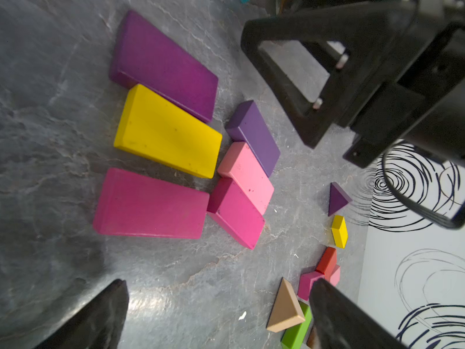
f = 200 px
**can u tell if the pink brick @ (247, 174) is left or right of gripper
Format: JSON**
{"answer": "right"}

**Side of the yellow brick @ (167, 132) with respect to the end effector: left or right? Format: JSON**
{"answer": "left"}

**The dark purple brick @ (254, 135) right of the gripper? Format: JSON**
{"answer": true}

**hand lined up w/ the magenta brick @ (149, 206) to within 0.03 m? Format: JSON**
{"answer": false}

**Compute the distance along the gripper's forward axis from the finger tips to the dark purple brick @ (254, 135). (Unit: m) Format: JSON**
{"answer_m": 0.094}

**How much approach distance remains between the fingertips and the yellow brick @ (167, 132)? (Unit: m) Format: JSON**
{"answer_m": 0.042}

